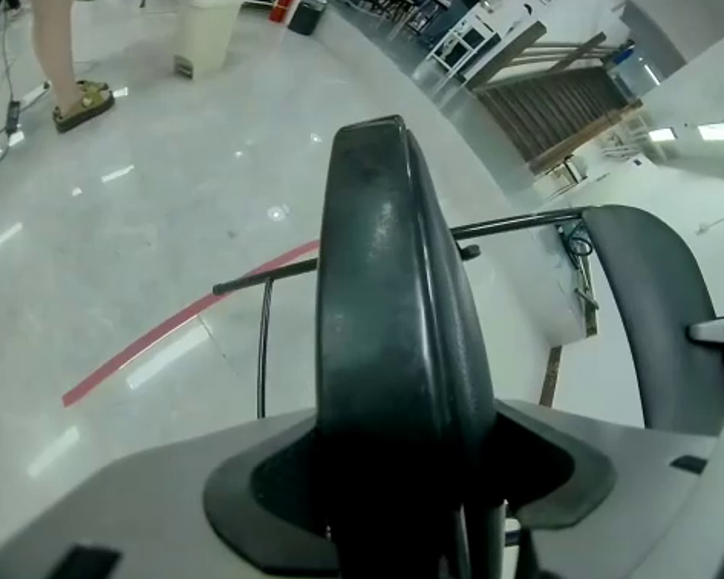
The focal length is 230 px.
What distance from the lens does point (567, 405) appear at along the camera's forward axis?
928 mm

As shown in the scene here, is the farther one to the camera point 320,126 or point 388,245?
point 320,126

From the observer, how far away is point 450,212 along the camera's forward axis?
1367 millimetres

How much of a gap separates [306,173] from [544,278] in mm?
1581

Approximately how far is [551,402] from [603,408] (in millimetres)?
339

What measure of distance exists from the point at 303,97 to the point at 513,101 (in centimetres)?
323.9

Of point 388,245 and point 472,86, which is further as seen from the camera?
point 472,86

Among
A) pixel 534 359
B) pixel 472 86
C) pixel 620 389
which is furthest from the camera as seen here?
pixel 472 86

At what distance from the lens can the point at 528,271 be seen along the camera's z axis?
1337 mm

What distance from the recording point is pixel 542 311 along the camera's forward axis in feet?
4.474

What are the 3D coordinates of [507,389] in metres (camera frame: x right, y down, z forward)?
(0.785, 0.565, 1.047)

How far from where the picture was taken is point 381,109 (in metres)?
1.470

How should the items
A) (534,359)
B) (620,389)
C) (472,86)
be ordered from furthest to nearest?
(472,86), (534,359), (620,389)

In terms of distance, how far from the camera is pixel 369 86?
1502 mm

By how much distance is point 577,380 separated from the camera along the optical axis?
3.261 ft

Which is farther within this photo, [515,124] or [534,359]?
[515,124]

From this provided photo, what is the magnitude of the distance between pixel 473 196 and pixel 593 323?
4.540ft

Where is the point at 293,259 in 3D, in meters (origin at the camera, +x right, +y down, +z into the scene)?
(-0.241, -0.103, 0.816)

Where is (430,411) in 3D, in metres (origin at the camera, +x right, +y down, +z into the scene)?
(0.027, 0.050, 0.084)

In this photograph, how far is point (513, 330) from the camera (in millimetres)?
1252

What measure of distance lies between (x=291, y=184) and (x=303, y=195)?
0.069m

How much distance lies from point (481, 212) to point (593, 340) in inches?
49.81

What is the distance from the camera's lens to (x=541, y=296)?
1.338m
